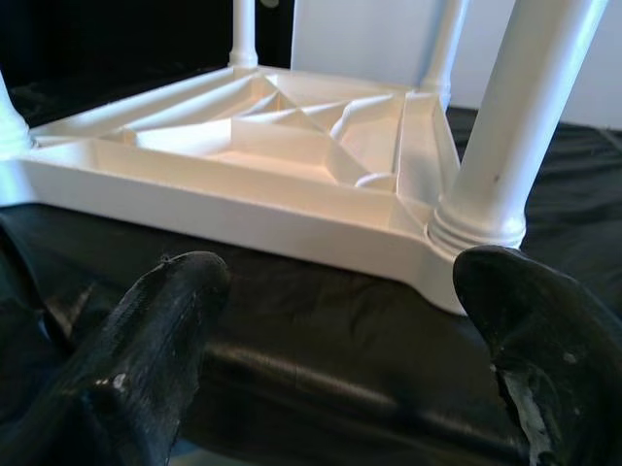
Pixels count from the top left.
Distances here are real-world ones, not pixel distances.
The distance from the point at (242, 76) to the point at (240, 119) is 12.2 in.
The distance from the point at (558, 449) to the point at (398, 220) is 8.3 in.
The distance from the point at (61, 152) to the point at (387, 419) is 11.8 in.
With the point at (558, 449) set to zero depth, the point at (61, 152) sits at 9.4 in.
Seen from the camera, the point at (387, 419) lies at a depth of 7.0 in.
